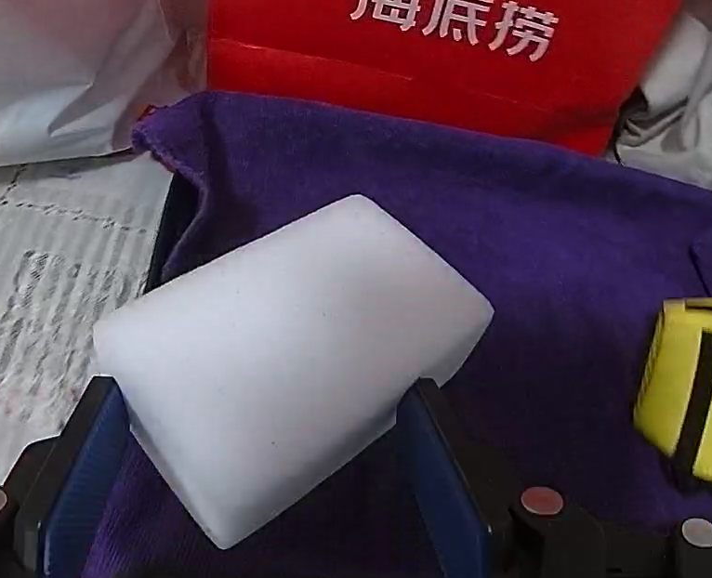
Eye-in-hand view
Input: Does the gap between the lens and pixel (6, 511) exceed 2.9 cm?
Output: yes
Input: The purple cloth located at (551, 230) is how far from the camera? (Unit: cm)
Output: 29.5
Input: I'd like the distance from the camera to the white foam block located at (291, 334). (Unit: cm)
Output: 11.8
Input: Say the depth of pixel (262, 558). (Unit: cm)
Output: 16.4
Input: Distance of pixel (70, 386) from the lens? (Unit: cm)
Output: 19.1
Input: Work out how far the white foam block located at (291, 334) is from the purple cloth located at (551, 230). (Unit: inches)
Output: 8.5
